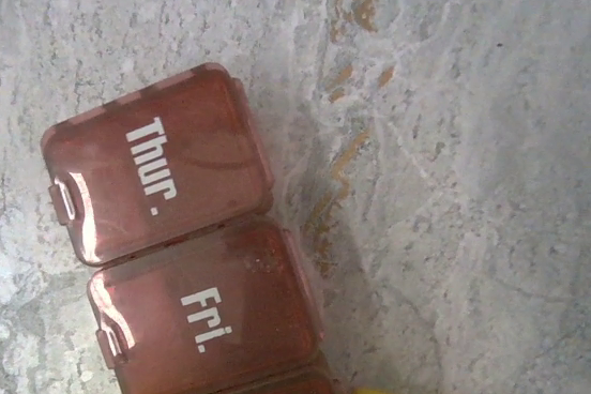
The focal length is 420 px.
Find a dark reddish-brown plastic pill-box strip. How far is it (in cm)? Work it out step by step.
Position in the image: (164, 163)
Edge pixels: (53, 198), (255, 131)
Size in pixels = sqrt((255 - 53)^2 + (198 - 131)^2) = 213 px
Physical size: about 4.1 cm
Depth = focal length * physical size / size in pixels = 420 * 4.1 / 213 = 8.1 cm
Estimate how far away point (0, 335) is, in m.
0.11
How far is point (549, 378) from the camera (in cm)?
8.8
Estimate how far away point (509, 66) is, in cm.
8.6
